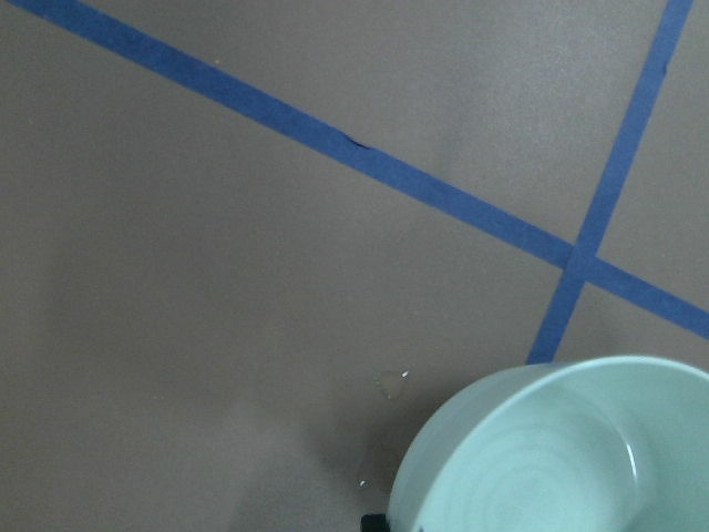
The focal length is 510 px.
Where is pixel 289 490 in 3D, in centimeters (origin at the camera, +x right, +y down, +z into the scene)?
(-2.2, 7.7, 17.7)

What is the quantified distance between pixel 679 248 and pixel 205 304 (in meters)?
0.178

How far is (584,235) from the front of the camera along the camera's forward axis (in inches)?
7.55

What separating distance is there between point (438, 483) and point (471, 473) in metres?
0.032

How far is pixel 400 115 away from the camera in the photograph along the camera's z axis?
18.0 cm

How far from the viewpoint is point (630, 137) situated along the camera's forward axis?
0.193 m

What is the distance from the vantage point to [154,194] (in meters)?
0.167

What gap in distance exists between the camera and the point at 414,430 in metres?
0.184

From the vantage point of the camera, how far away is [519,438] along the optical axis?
0.599ft

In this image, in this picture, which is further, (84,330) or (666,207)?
(666,207)

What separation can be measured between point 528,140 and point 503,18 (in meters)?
0.044

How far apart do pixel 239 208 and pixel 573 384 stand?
13.1cm

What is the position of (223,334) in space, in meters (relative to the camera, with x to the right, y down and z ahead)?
(-0.044, 0.022, 0.172)

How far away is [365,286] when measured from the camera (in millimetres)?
179

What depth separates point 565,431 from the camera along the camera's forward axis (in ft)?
0.605

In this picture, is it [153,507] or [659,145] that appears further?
[659,145]

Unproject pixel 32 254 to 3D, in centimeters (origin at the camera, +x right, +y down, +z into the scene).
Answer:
(-10.2, -0.4, 16.2)

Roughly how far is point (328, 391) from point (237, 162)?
0.275 feet

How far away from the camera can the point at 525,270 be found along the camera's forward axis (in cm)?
18.8

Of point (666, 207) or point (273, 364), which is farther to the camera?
point (666, 207)

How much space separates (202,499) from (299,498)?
0.033 metres
